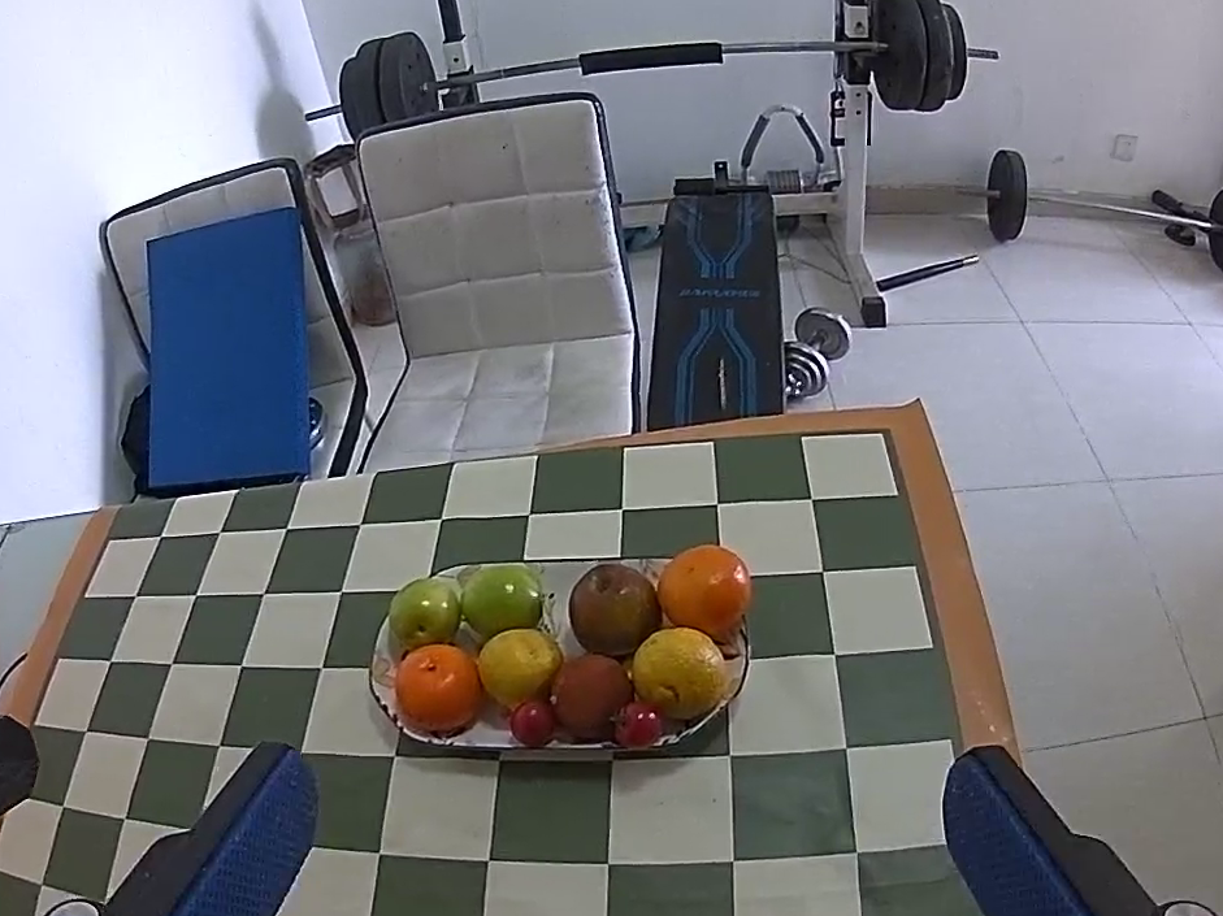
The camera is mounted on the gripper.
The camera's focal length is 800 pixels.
- From what you can see, is the orange at (701, 585) narrow enough to fit between fingers opened to 3 centimeters?
= No.
- In camera terms, the target is the orange at (701, 585): what left/right, up/down and forward/back move should the small dark red fruit at (536, 720) make to get there? Give it in centimetres. Positive means right and up and forward.
= 11.0, 8.8, 2.4
